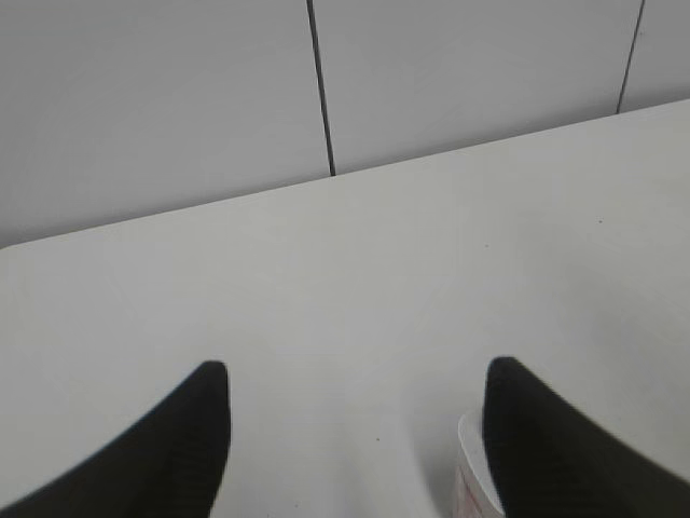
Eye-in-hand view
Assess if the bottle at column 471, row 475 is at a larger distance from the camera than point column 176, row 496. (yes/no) Yes.
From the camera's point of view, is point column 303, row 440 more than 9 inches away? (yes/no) Yes.
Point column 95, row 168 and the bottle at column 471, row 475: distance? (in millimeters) ~519 millimeters.
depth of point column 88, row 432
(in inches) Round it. ~16 inches.
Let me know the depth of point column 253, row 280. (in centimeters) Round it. ~52 centimeters.
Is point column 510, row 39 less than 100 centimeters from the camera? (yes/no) Yes.
